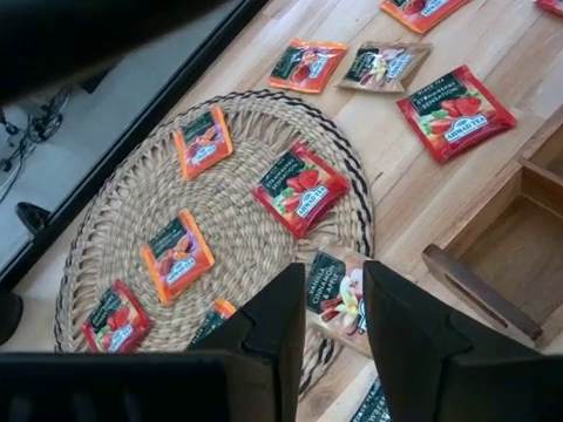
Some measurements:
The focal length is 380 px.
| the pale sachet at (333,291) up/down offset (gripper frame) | 3.6 inches down. |
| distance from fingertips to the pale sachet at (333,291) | 6.8 inches. |
